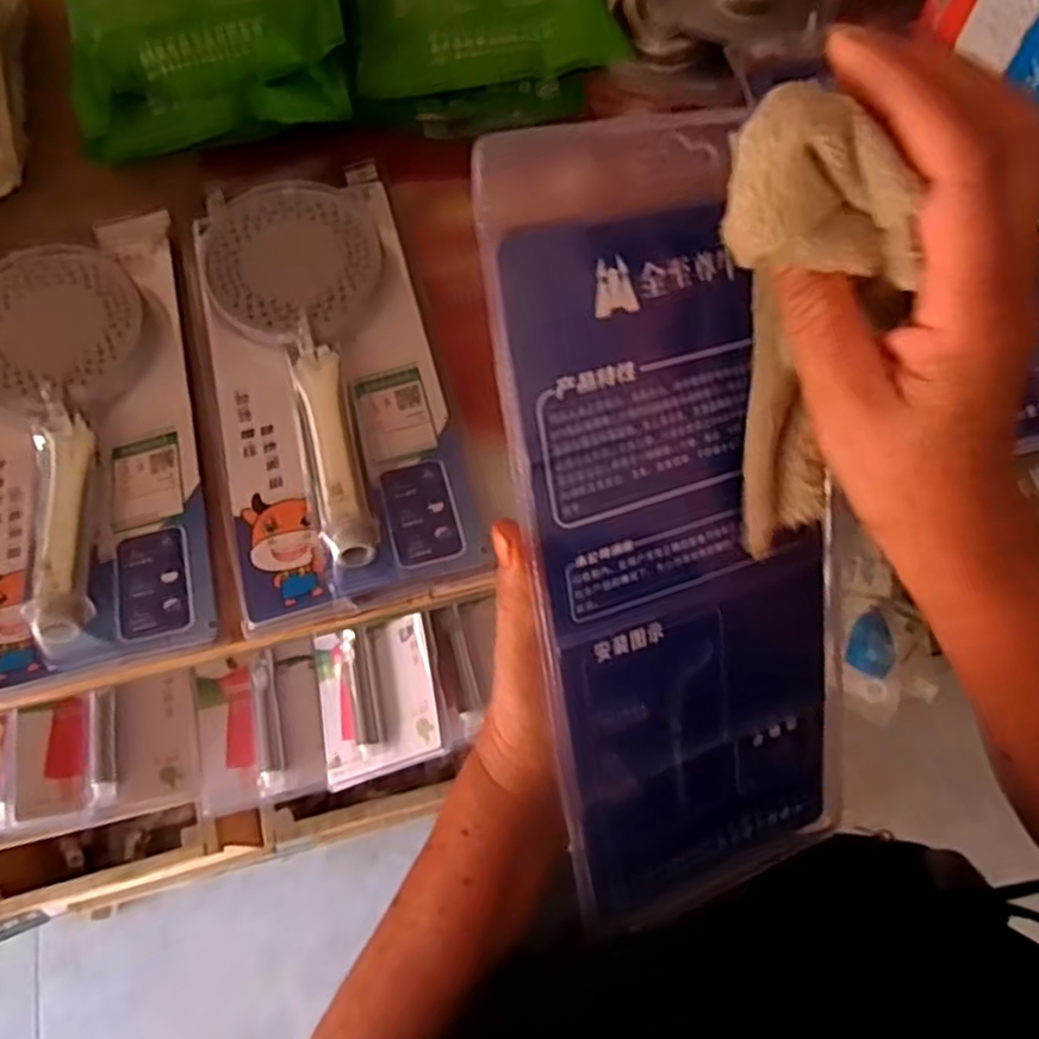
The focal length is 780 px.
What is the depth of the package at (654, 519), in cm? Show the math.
Opposite edges: (601, 118), (721, 889)
True size ~ 30.5 cm
Size in pixels = sqrt((721 - 601)**2 + (889 - 118)**2) = 780 px
Distance = focal length * true size / size in pixels = 780 * 30.5 / 780 = 30.5 cm
